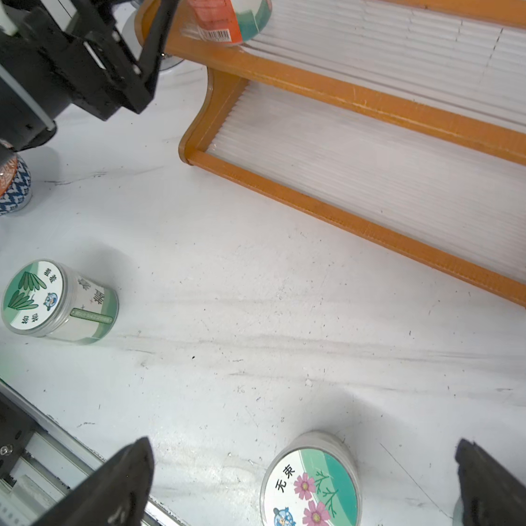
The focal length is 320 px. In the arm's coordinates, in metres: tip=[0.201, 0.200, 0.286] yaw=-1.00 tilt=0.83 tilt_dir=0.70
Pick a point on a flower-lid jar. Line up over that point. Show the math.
Flower-lid jar: pixel (309, 502)
Going straight down, the gripper lands at: (336, 424)
Offset right in the picture ≈ -0.019 m
Offset up in the picture ≈ -0.051 m
Picture right, in the arm's axes = (cos(yaw), sin(yaw)) = (cos(-1.00), sin(-1.00)) = (0.540, -0.841)
Picture up, in the arm's axes = (-sin(yaw), cos(yaw)) = (0.841, 0.540)
Move = offset right * picture right + offset up * picture up = -0.019 * (0.540, -0.841) + (-0.051) * (0.841, 0.540) = (-0.053, -0.012) m
New position = tip + move = (0.201, 0.200) + (-0.053, -0.012) = (0.148, 0.188) m
Distance to move = sqrt((-0.053)^2 + (-0.012)^2) = 0.054 m
Already lined up (within 0.02 m)? 0.054 >= 0.02, so no
